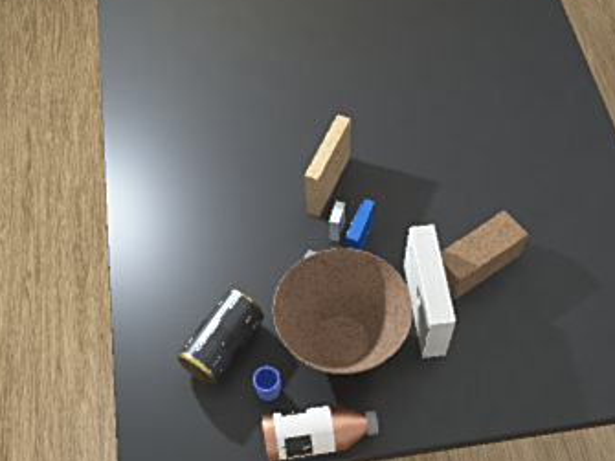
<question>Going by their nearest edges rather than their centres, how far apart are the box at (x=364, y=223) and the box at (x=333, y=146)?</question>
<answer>6.2 cm.</answer>
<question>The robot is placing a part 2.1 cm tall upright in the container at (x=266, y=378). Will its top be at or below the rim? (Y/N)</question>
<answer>Y.</answer>
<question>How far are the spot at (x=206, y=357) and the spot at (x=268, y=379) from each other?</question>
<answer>9.9 cm.</answer>
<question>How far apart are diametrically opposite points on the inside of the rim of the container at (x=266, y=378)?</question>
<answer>3.1 cm.</answer>
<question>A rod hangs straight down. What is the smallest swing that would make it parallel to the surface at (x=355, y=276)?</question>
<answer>29°.</answer>
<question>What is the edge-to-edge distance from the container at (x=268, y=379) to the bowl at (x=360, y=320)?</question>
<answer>3.9 cm.</answer>
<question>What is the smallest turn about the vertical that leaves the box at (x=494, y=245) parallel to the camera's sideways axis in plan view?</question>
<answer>36°.</answer>
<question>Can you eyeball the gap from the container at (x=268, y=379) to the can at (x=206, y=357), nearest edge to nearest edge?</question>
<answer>4.0 cm.</answer>
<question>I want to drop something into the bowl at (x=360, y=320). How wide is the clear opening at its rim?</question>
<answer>18.1 cm.</answer>
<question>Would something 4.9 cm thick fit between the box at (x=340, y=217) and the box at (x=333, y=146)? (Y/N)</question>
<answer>N.</answer>
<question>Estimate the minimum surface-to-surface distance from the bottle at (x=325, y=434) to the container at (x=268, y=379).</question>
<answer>3.2 cm.</answer>
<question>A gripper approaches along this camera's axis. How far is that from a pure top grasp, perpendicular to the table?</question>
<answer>33°.</answer>
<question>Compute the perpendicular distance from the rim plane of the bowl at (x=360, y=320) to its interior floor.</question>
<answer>9.6 cm.</answer>
